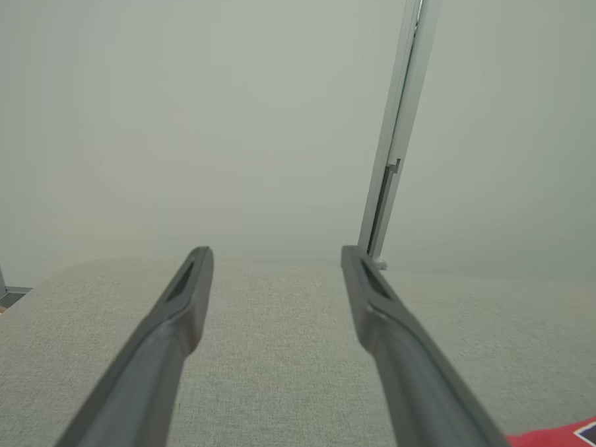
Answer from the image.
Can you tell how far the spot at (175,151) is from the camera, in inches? 29.4 inches
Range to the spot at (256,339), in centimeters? 33.6 centimeters
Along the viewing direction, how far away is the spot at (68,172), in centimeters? 74.8 centimeters
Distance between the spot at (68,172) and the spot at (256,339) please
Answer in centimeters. 69.9 centimeters
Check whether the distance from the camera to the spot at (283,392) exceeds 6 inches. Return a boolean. true
